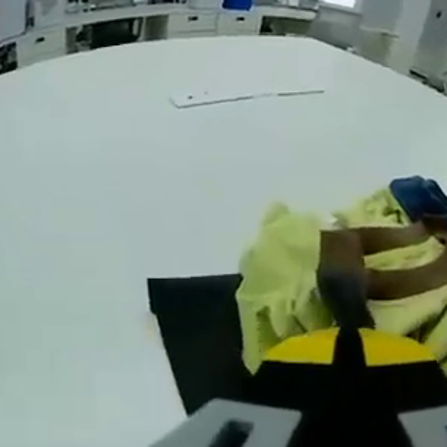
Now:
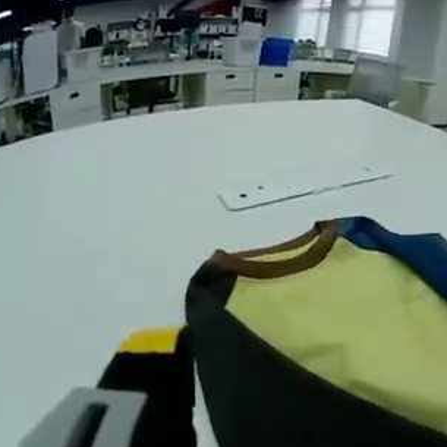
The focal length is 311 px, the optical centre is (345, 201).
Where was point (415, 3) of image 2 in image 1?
out of view
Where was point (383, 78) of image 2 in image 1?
[344, 26]
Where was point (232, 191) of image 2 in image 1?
[181, 94]
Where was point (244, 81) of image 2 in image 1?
[205, 23]
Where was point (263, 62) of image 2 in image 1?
[226, 5]
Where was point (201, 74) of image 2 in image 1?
[164, 15]
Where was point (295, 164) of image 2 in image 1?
[240, 80]
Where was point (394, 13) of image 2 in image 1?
out of view
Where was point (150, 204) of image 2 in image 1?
[110, 107]
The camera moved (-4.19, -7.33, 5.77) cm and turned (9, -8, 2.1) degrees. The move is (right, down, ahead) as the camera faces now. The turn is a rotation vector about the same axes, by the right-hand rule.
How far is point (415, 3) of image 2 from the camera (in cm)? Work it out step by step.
In image 1: out of view, so can't triangulate
Estimated depth ≈ 380.7 cm
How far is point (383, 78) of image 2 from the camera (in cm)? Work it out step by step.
In image 1: (344, 26)
Lens distortion: too large to triangulate
Estimated depth ≈ 255.9 cm
